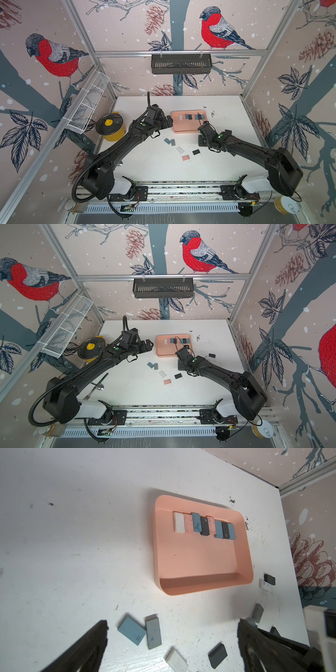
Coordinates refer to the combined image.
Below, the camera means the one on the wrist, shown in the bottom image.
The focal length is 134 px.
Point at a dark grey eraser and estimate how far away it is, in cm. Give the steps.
Location: (217, 655)
Endpoints: (210, 663), (225, 648)
Apparent span = √((225 − 210)² + (663 − 648)²) = 21 px
Physical span ≈ 4.6 cm
Distance from the camera = focal length × physical span ÷ apparent span = 134 × 4.6 ÷ 21 = 29.4 cm
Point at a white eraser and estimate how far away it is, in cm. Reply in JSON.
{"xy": [176, 661], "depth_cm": 25.0}
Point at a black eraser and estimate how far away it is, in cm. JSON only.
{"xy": [269, 578], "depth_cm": 43.8}
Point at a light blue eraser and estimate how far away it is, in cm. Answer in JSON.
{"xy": [132, 629], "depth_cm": 22.6}
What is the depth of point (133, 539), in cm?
26.6
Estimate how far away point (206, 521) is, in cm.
35.1
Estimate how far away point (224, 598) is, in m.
0.346
